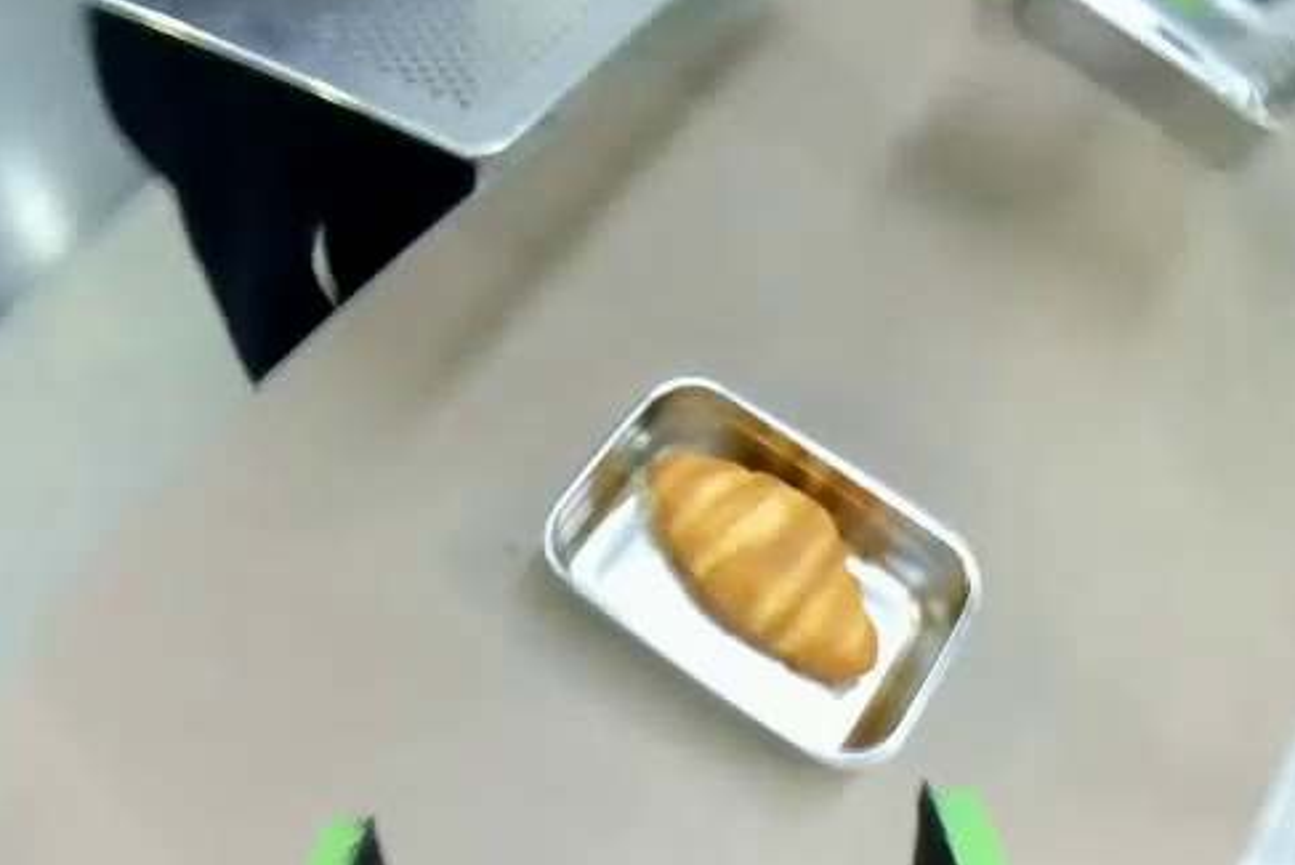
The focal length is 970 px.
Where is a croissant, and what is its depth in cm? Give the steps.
Position in the image: (756, 554)
Opposite edges: (652, 495), (874, 626)
Apparent span = √((874 − 652)² + (626 − 495)²) = 258 px
True span ≈ 12.5 cm
Depth = focal length × true span ÷ apparent span = 970 × 12.5 ÷ 258 = 47.0 cm
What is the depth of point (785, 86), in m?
0.621
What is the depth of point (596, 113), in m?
0.594
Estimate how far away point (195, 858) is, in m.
0.404
